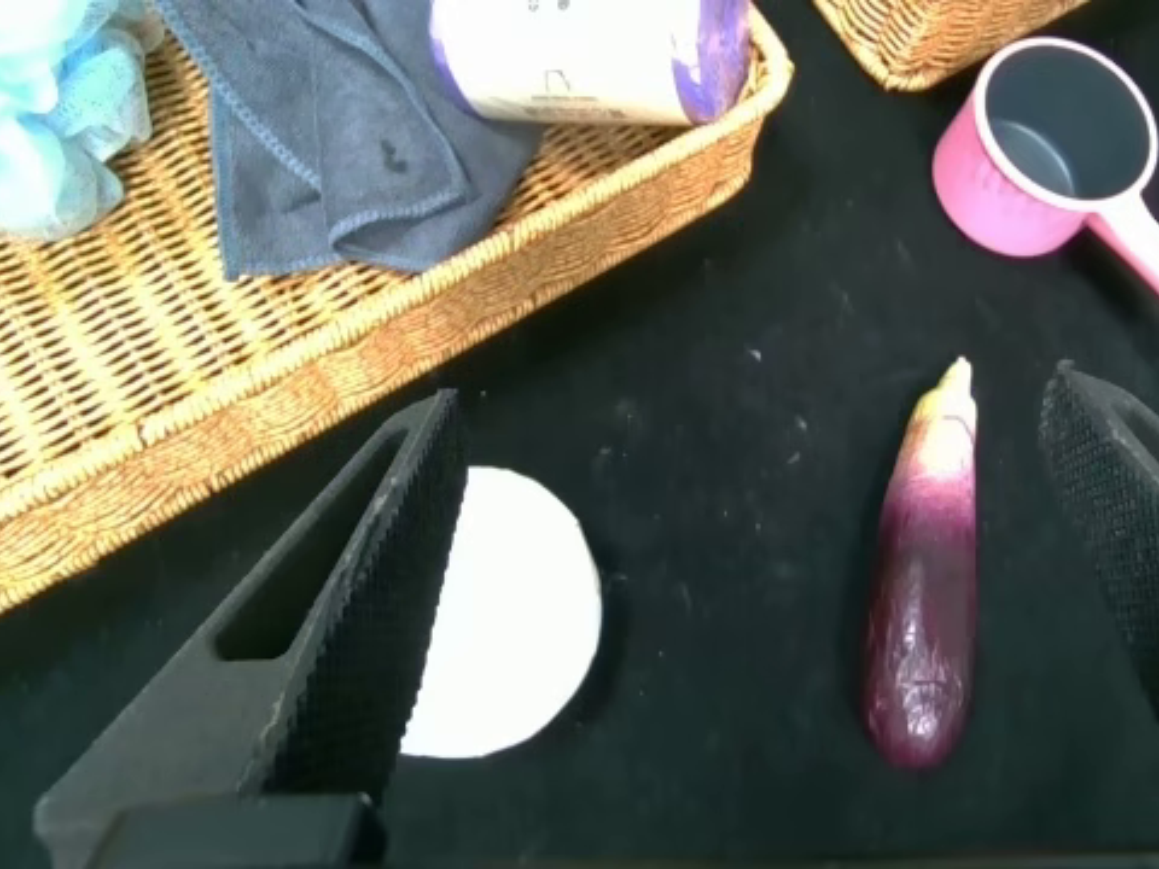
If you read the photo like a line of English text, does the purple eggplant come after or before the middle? After
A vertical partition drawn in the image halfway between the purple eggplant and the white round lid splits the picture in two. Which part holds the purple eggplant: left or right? Right
